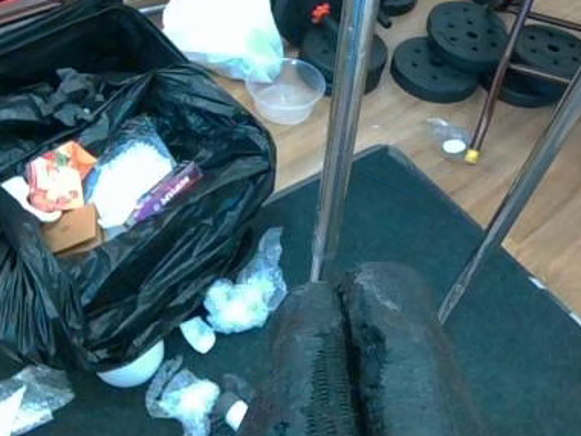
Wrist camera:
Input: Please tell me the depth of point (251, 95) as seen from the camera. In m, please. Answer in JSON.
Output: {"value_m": 1.355}
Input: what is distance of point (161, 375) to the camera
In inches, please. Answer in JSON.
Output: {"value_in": 37.0}
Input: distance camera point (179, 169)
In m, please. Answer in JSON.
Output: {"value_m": 1.016}
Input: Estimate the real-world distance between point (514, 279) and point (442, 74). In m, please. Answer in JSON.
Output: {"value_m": 0.538}
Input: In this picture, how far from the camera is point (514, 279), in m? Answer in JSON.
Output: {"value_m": 1.153}
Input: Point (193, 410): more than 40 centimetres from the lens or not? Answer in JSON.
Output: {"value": true}
